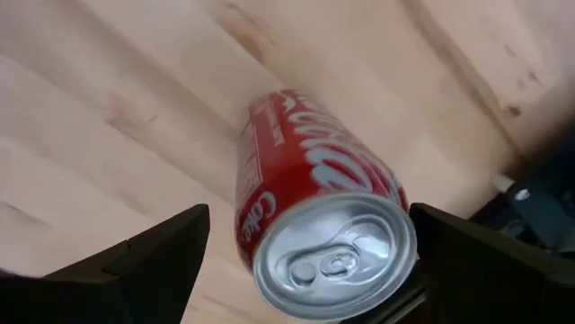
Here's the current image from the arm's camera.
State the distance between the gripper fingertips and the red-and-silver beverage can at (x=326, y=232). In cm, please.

2.0

